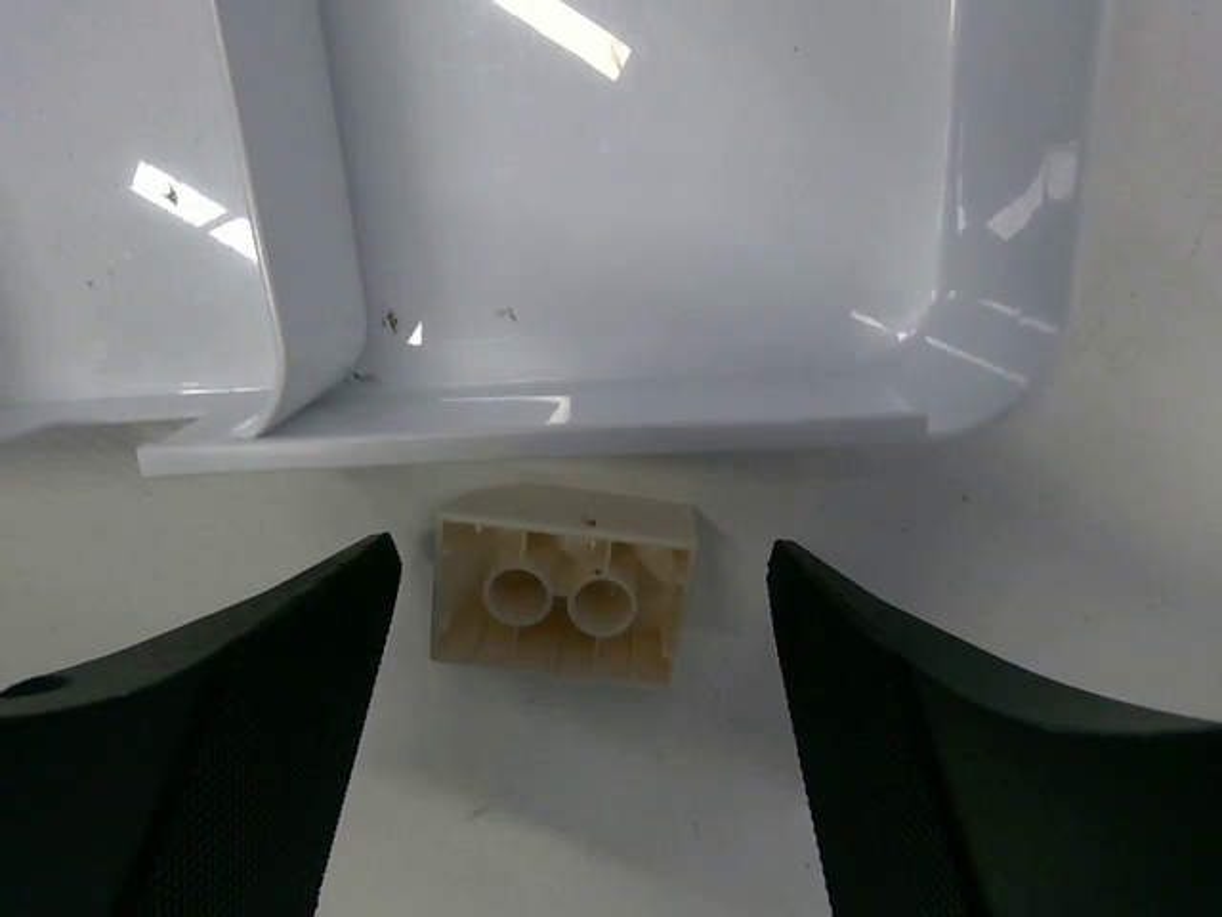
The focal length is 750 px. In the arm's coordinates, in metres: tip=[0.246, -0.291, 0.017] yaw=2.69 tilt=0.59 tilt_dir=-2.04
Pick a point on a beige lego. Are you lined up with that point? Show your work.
Beige lego: pixel (562, 581)
Where the gripper would land: (578, 552)
Gap right in the picture ≈ -0.004 m
Gap up in the picture ≈ -0.002 m
Picture right, in the arm's axes = (cos(yaw), sin(yaw)) = (cos(2.69), sin(2.69)) = (-0.900, 0.436)
Picture up, in the arm's axes = (-sin(yaw), cos(yaw)) = (-0.436, -0.900)
Move = gap right * picture right + gap up * picture up = -0.004 * (-0.900, 0.436) + (-0.002) * (-0.436, -0.900) = (0.004, 0.000) m
Target = tip + move = (0.246, -0.291) + (0.004, 0.000) = (0.250, -0.291) m
Length of the move = sqrt(0.004^2 + 0.000^2) = 0.004 m
Lined up (within 0.02 m)? 0.004 < 0.02, so yes
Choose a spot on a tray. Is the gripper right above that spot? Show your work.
Tray: pixel (684, 224)
Where the gripper would land: (578, 552)
Gap right in the picture ≈ 0.019 m
Gap up in the picture ≈ 0.062 m
Picture right, in the arm's axes = (cos(yaw), sin(yaw)) = (cos(2.69), sin(2.69)) = (-0.900, 0.436)
Picture up, in the arm's axes = (-sin(yaw), cos(yaw)) = (-0.436, -0.900)
Move = gap right * picture right + gap up * picture up = 0.019 * (-0.900, 0.436) + 0.062 * (-0.436, -0.900) = (-0.044, -0.048) m
Target = tip + move = (0.246, -0.291) + (-0.044, -0.048) = (0.202, -0.339) m
Length of the move = sqrt((-0.044)^2 + (-0.048)^2) = 0.065 m
Lined up (within 0.02 m)? 0.065 >= 0.02, so no
